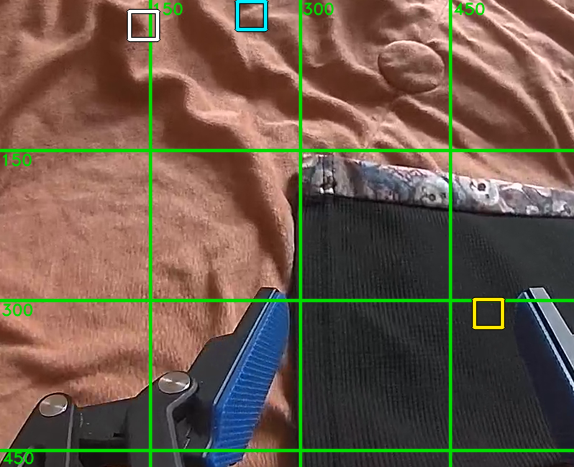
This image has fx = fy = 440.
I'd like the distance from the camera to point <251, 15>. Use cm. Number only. 32.3
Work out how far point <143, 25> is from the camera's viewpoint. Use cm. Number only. 27.4
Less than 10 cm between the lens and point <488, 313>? No.
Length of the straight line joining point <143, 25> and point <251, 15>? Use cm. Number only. 9.3
